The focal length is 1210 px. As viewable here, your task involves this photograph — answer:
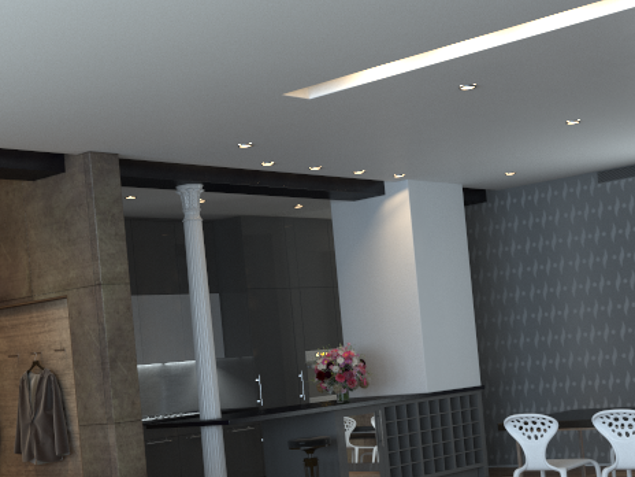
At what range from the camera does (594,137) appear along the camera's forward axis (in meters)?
10.4

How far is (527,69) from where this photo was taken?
24.9ft

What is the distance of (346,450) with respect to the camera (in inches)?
419

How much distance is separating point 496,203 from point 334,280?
7.20ft

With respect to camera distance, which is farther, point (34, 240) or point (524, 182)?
point (524, 182)

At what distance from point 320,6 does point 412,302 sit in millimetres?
6185

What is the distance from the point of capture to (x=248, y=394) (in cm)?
1313

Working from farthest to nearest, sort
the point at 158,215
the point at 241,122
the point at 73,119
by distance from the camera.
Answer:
the point at 158,215
the point at 241,122
the point at 73,119

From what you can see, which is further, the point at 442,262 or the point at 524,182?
the point at 524,182

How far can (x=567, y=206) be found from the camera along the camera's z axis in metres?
12.7

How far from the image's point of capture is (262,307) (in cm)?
1330

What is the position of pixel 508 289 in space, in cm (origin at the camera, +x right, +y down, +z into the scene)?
(206, 56, 1314)

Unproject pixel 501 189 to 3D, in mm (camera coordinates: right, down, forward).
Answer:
(1989, -518, 13224)

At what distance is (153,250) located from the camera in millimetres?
12782

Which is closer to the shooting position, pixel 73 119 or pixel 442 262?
pixel 73 119

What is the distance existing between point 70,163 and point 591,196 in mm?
5816

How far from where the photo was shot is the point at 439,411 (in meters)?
12.0

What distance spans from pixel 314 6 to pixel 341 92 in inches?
75.1

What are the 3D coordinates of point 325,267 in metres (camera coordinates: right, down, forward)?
(0.09, 0.35, 14.20)

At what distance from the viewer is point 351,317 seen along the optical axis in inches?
481

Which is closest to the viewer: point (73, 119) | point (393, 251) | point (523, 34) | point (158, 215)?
point (523, 34)

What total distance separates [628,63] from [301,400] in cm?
689

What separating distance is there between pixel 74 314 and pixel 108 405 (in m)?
0.75
